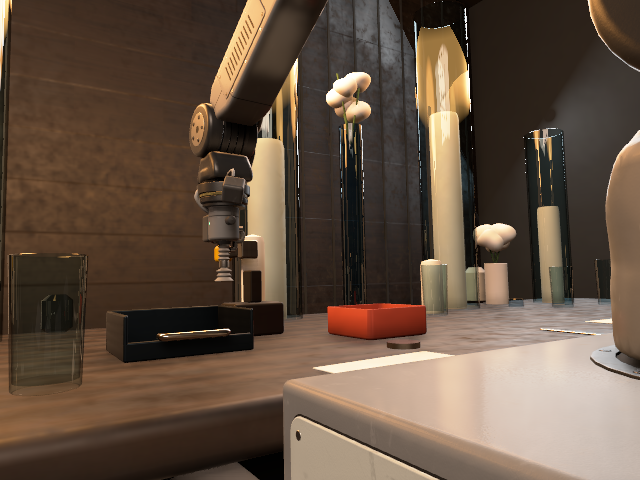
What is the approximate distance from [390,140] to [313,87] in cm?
65.0

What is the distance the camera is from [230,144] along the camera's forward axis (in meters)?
0.633

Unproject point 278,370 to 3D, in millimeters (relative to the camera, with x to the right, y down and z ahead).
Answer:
(-46, 146, 545)

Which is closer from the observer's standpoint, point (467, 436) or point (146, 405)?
point (467, 436)

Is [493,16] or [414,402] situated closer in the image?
[414,402]

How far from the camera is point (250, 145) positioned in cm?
64.8

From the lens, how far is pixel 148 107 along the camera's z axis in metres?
2.529

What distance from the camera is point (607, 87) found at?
3011mm

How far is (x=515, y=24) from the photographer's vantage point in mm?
3581

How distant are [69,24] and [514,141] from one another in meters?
2.916

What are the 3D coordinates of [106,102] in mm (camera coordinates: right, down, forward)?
(-1061, -683, 2422)

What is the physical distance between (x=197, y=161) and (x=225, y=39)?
29.40 inches

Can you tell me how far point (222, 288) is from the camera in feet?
8.742

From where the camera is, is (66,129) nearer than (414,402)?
No

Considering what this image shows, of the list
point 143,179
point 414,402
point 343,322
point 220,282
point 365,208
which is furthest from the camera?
point 365,208

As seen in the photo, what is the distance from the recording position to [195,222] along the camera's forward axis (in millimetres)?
2613

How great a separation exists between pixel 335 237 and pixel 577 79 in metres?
1.897

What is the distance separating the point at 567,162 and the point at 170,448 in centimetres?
340.9

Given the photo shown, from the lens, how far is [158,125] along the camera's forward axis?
8.364 feet

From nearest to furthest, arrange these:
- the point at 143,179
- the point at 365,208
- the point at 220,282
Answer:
the point at 143,179
the point at 220,282
the point at 365,208

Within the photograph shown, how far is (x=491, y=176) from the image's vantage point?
373.1cm

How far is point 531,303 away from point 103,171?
2.003 meters

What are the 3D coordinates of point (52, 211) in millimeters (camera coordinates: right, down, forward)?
(-1239, -132, 2258)
